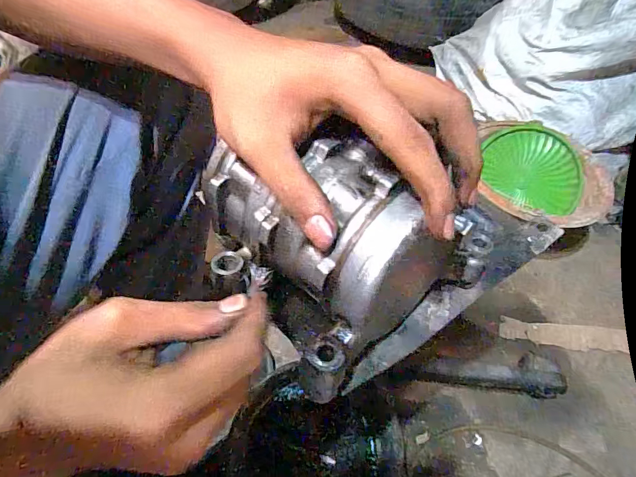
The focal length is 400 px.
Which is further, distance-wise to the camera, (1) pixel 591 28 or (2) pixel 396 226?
(1) pixel 591 28

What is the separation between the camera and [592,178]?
0.73m

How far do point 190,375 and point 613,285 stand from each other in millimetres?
867

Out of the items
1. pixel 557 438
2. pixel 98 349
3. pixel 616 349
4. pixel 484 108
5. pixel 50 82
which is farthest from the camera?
pixel 484 108

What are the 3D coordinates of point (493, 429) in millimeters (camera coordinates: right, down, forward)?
(269, 293, 617)

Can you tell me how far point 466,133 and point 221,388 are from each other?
162 mm

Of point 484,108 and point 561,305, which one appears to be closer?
point 561,305

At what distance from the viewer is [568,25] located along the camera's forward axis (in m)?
0.74

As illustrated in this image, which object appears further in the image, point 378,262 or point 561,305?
point 561,305

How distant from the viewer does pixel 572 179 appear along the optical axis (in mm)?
751

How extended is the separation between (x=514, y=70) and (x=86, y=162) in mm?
816

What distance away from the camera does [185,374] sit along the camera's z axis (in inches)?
6.64

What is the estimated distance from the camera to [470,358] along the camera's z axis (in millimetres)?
603

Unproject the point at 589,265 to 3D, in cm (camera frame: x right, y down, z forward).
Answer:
(53.7, 5.4, 79.5)

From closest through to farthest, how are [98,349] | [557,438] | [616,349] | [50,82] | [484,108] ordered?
[98,349] < [50,82] < [557,438] < [616,349] < [484,108]

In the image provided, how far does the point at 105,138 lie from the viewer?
314mm

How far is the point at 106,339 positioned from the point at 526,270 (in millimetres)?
776

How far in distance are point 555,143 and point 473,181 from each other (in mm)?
675

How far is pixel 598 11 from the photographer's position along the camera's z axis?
756 millimetres

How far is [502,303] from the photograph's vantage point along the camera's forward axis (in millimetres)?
728

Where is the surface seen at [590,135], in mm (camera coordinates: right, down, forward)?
(549, -207, 808)

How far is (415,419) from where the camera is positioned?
622mm

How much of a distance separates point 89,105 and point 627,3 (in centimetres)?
93.9
